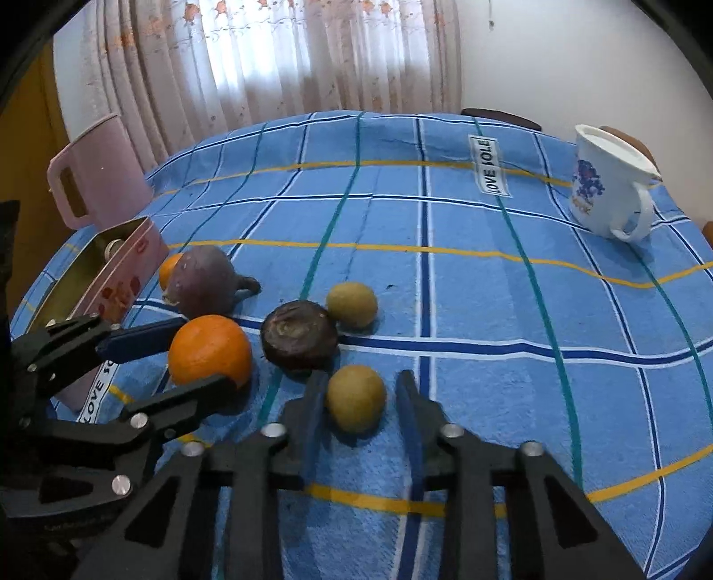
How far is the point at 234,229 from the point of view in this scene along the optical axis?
239 mm

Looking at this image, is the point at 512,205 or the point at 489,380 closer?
the point at 489,380

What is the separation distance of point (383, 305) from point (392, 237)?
2.66 inches

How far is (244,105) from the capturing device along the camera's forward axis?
88.2cm

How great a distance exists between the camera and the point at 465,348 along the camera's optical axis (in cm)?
13.1

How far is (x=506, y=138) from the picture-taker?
0.817 ft

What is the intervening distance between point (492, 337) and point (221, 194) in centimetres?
35.1

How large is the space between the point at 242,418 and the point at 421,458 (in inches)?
3.63

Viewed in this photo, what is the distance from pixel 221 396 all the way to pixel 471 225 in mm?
211

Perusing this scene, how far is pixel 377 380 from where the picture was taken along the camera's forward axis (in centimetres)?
11.0

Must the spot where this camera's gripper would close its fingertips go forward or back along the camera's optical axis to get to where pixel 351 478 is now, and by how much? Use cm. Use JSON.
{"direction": "back", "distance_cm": 3.1}

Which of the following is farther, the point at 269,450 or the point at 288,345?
the point at 288,345

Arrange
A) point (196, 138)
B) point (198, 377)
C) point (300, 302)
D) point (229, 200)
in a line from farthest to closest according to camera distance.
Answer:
1. point (196, 138)
2. point (229, 200)
3. point (300, 302)
4. point (198, 377)

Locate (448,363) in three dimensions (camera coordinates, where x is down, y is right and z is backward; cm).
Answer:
(2.8, 4.4, -12.7)

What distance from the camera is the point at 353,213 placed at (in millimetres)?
230

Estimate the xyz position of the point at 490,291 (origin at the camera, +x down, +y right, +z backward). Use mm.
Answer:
(-10, 81, -154)

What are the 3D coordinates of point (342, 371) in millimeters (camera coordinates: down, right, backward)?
(27, -7, -112)

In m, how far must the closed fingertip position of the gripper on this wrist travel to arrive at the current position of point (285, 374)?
0.040

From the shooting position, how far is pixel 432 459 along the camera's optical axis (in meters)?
0.070

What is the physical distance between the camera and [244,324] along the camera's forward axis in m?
0.161

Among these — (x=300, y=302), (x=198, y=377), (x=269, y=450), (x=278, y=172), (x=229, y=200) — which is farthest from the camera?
(x=278, y=172)

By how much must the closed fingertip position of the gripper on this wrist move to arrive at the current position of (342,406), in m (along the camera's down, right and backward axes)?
(0.003, -0.008, 0.026)

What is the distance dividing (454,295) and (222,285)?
0.139 m

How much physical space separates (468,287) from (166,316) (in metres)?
0.216

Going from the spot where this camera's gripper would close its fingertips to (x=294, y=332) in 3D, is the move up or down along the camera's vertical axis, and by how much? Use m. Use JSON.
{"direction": "up", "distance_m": 0.025}

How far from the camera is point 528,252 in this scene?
17.7cm

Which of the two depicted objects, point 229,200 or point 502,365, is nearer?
point 502,365
